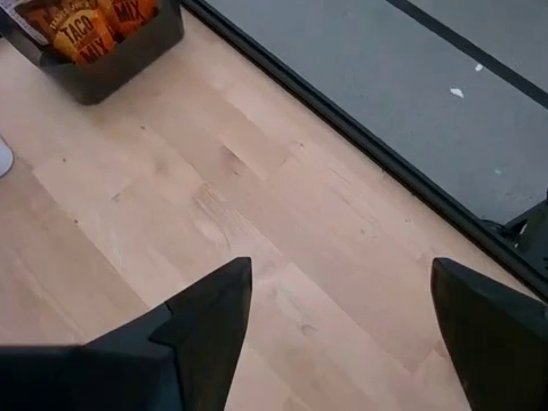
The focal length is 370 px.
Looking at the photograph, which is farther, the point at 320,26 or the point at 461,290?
the point at 320,26

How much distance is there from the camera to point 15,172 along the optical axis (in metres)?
0.474

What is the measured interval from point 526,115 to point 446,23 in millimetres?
552

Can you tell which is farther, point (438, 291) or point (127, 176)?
point (127, 176)

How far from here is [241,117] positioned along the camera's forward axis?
483mm

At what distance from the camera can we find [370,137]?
1.447ft

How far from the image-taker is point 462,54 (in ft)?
5.023

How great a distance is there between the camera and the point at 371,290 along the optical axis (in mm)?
395

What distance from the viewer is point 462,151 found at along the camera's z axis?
4.477 feet

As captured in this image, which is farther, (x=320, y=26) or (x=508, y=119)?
(x=320, y=26)

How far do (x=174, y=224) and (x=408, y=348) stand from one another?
29.0 cm

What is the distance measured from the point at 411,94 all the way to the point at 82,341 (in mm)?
1447

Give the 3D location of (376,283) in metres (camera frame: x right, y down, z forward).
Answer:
(0.112, 0.086, 0.397)

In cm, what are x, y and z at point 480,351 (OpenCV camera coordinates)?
(4.5, 3.2, 7.7)

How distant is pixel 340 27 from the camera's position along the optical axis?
5.333ft

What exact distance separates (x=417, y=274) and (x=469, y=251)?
0.068m

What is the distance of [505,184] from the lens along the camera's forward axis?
1302 millimetres
